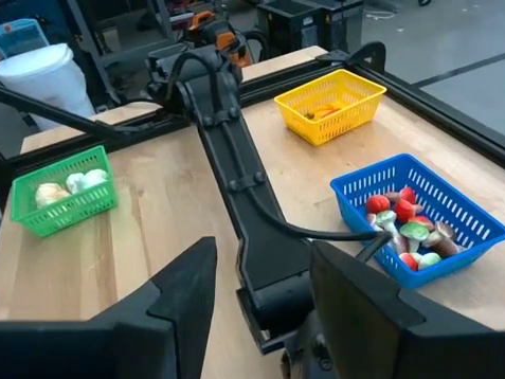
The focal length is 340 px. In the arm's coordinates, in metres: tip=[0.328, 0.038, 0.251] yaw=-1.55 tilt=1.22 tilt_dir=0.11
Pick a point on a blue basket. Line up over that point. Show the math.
Blue basket: at (419, 216)
Spot straight below the gripper: below the image
Offset right in the image ≈ 0.152 m
Offset up in the image ≈ 0.214 m
Image right, in the arm's axes = (cos(yaw), sin(yaw)) = (cos(-1.55), sin(-1.55)) = (0.021, -1.000)
Image up, in the arm's axes = (-sin(yaw), cos(yaw)) = (1.000, 0.021)
Move = offset right · image right + offset up · image up = 0.152 · (0.021, -1.000) + 0.214 · (1.000, 0.021) = (0.217, -0.148) m
New position = tip + move = (0.328, 0.038) + (0.217, -0.148) = (0.545, -0.110) m
Distance to move = √(0.217² + (-0.148)²) = 0.263 m
Lined up to begin with (within 0.02 m)? 0.263 ≥ 0.02, so no
